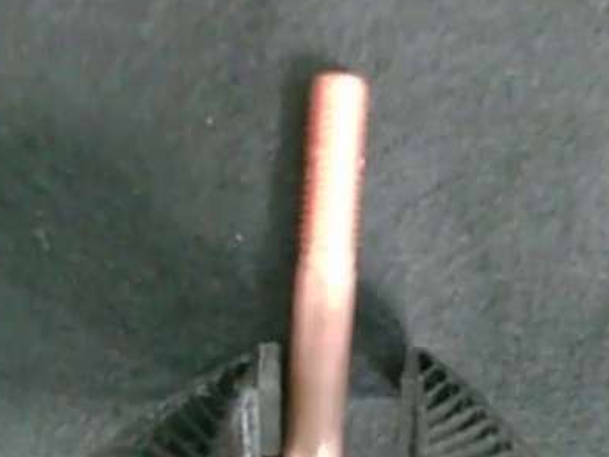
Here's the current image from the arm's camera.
* **the bolt seen at (325, 269) depth estimate (m):** 0.12
* **spatial distance the bolt seen at (325, 269) to pixel (70, 123) (m):** 0.05
* **measured depth of pixel (303, 215) (m):** 0.12
